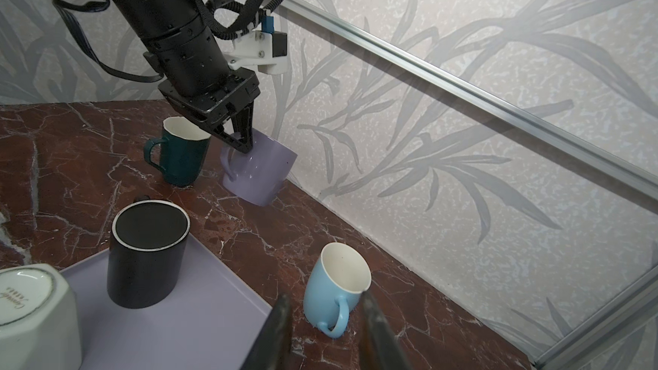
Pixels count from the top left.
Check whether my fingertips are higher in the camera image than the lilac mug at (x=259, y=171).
No.
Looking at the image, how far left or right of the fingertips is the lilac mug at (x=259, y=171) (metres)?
Roughly 0.09 metres to the left for the lilac mug at (x=259, y=171).
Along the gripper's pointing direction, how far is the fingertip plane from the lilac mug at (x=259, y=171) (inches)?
That'd be 9 inches.
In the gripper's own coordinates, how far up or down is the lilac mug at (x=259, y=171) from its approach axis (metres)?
The up/down offset of the lilac mug at (x=259, y=171) from the tool axis, in the end effector's frame, is 0.08 metres down.
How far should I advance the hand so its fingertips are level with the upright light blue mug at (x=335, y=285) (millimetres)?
Close to 171 millimetres.
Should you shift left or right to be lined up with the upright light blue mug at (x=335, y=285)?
Looks like right.
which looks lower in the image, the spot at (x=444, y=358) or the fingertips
The spot at (x=444, y=358) is lower in the image.
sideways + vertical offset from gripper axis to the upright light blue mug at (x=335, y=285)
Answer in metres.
To center the upright light blue mug at (x=335, y=285) on the tool axis, the gripper moves 0.02 metres to the right and 0.21 metres down.
